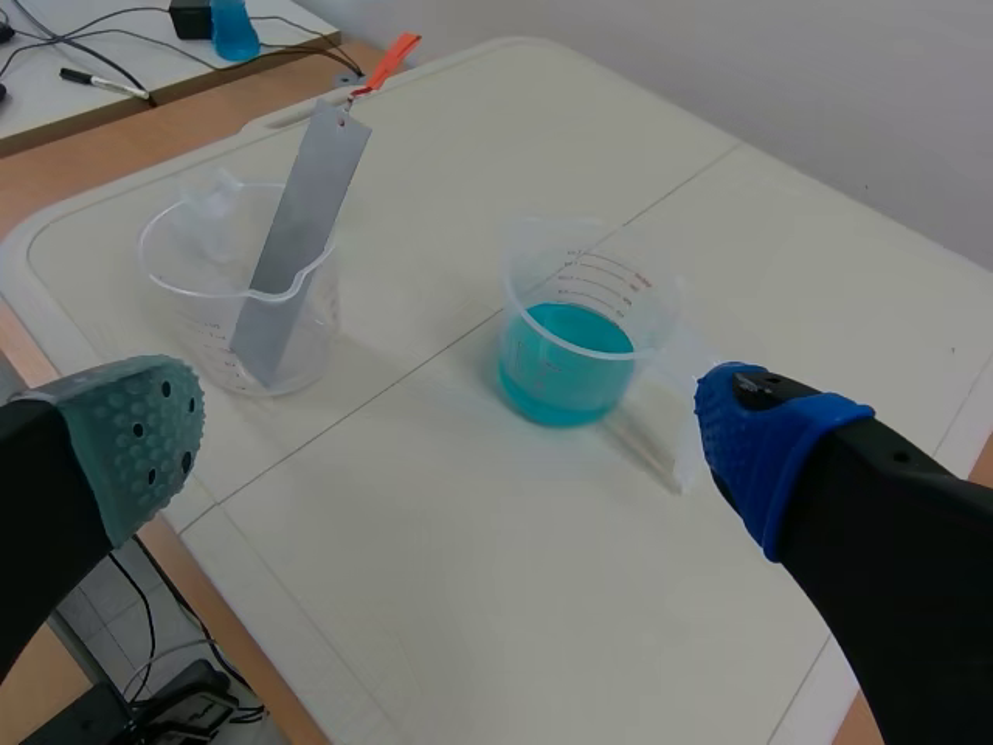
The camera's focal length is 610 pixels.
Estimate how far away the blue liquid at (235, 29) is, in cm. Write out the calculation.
Physical span: about 5.9 cm
Edges: (212, 31), (252, 29)
Span in the image = sqrt((252 - 212)^2 + (31 - 29)^2) = 40 px
Distance = focal length * physical span / span in the image = 610 * 5.9 / 40 = 90.0 cm
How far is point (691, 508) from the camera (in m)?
0.33
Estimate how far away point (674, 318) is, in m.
0.30
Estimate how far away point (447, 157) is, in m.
0.49
